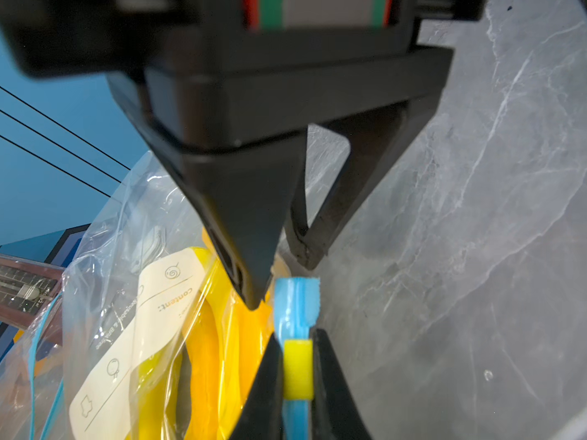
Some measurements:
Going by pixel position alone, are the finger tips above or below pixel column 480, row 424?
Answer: Above.
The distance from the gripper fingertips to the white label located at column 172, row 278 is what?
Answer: 12.6 cm.
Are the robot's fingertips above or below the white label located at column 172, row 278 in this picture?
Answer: Below.
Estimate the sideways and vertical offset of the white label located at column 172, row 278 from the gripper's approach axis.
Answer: Left by 8.6 cm, then down by 4.8 cm.
